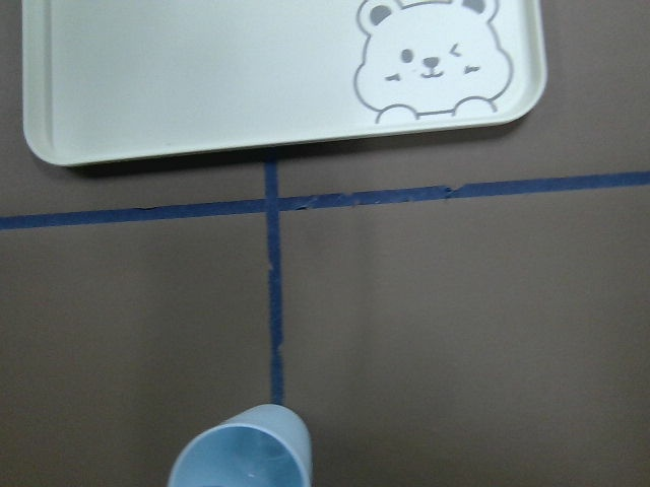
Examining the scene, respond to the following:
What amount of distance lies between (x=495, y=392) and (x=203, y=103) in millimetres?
295

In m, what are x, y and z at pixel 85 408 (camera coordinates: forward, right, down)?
(0.344, -0.177, 0.122)

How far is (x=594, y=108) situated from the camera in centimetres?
33.2

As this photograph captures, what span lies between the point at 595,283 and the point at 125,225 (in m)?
0.34

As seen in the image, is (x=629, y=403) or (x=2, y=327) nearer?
(x=629, y=403)

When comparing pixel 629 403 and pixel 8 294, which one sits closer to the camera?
pixel 629 403

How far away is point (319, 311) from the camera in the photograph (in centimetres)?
33.6

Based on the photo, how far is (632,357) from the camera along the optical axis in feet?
1.04

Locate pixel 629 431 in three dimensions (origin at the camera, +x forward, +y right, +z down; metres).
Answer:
(0.313, 0.203, 0.127)

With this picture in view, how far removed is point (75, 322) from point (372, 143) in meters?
0.26

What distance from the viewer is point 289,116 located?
34.7cm

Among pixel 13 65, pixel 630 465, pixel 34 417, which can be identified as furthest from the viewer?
pixel 13 65

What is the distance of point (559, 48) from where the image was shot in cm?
33.7

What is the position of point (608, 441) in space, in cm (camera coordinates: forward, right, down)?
(31.4, 19.0, 13.4)

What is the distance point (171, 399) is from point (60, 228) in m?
0.15

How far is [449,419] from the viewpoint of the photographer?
0.32 metres

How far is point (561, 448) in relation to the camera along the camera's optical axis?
0.32m

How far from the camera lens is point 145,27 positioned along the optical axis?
36.2 cm

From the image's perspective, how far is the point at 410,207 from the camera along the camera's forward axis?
33.6 centimetres

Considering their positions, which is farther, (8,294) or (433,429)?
(8,294)

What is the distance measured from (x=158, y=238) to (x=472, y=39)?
0.895 ft

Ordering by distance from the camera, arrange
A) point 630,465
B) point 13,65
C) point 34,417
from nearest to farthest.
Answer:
point 630,465 < point 34,417 < point 13,65

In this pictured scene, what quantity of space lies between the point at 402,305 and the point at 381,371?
48mm
